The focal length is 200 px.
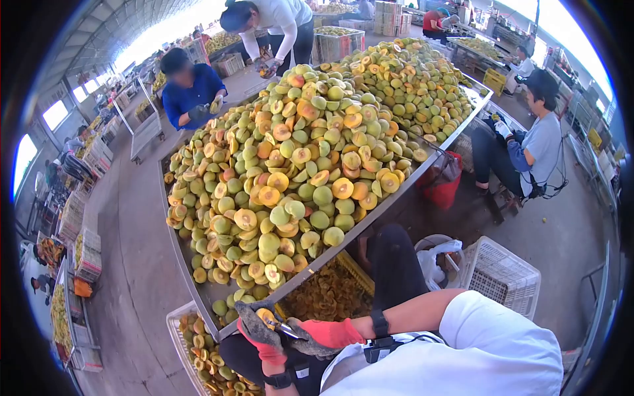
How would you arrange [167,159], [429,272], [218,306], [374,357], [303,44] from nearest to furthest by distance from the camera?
[374,357] → [218,306] → [429,272] → [167,159] → [303,44]

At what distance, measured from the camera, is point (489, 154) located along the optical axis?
37.96 inches

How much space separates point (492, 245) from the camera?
66.9cm

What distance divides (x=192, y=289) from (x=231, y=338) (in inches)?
8.06

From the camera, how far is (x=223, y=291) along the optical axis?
0.561 m

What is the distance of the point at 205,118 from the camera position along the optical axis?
39.78 inches

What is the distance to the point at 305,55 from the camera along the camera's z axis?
1.138 metres

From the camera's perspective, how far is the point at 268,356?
0.955ft

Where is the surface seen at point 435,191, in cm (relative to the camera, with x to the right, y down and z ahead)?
(55.6, -7.4, 90.2)

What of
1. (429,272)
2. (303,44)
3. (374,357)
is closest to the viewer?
(374,357)

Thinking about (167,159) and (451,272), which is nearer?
(451,272)

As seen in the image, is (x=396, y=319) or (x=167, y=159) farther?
(x=167, y=159)

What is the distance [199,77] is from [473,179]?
76.56 inches

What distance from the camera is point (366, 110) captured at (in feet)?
2.089

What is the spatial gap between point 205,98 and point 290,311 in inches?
51.98

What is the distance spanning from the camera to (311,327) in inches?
12.74

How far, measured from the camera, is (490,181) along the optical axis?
40.65 inches

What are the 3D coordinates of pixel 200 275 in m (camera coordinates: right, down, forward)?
(-0.414, 0.232, 0.561)

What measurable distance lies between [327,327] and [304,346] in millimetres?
60

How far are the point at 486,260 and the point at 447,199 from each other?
16.06 inches

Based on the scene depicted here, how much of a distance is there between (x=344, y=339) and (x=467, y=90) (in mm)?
1791

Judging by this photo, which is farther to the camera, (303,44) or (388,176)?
(303,44)

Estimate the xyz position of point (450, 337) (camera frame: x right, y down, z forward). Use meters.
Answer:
(0.189, 0.195, 0.210)
